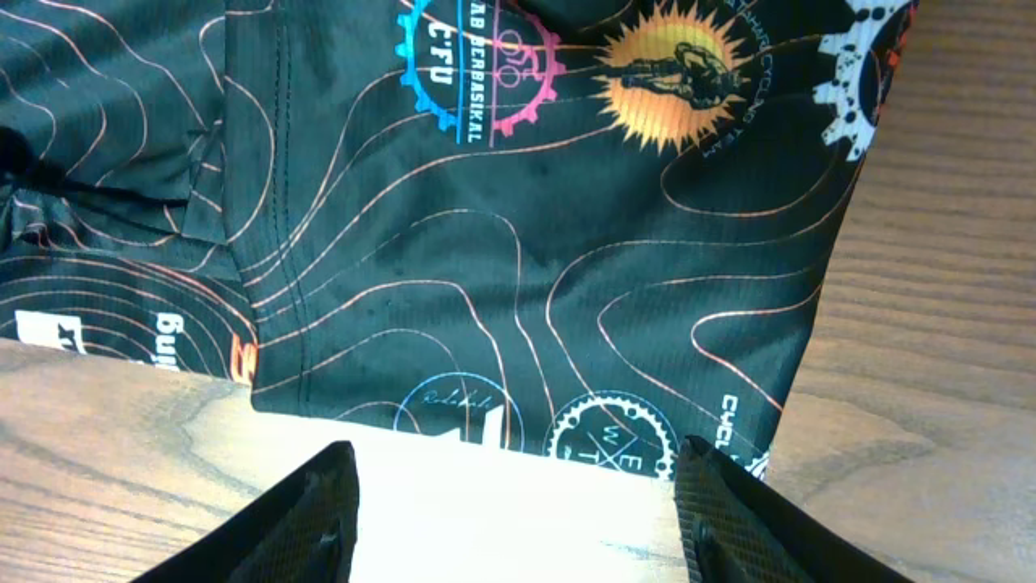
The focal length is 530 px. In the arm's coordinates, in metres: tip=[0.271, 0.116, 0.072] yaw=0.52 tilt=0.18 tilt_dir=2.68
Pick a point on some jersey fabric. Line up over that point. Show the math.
Jersey fabric: at (458, 217)
Spot straight below the gripper: (535, 344)
Offset right in the picture ≈ -0.022 m
Offset up in the picture ≈ 0.038 m
Picture right, in the arm's axes = (cos(yaw), sin(yaw)) = (cos(0.52), sin(0.52)) = (0.868, 0.497)
Picture up, in the arm's axes = (-sin(yaw), cos(yaw)) = (-0.497, 0.868)
Move = offset right · picture right + offset up · picture up = -0.022 · (0.868, 0.497) + 0.038 · (-0.497, 0.868) = (-0.038, 0.022) m
Goal = tip + move = (0.271, 0.116) + (-0.038, 0.022) = (0.233, 0.138) m
Distance to move = √((-0.038)² + 0.022²) = 0.044 m
Lined up before moving (within 0.02 m)? 0.044 ≥ 0.02, so no
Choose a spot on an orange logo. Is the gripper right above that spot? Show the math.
Orange logo: at (243, 353)
Spot straight below the gripper: (535, 344)
Offset right in the picture ≈ -0.105 m
Offset up in the picture ≈ -0.015 m
Picture right, in the arm's axes = (cos(yaw), sin(yaw)) = (cos(0.52), sin(0.52)) = (0.868, 0.497)
Picture up, in the arm's axes = (-sin(yaw), cos(yaw)) = (-0.497, 0.868)
Move = offset right · picture right + offset up · picture up = -0.105 · (0.868, 0.497) + (-0.015) · (-0.497, 0.868) = (-0.084, -0.065) m
Goal = tip + move = (0.271, 0.116) + (-0.084, -0.065) = (0.187, 0.051) m
Distance to move = √((-0.084)² + (-0.065)²) = 0.106 m
Lined up (within 0.02 m)? 0.106 ≥ 0.02, so no
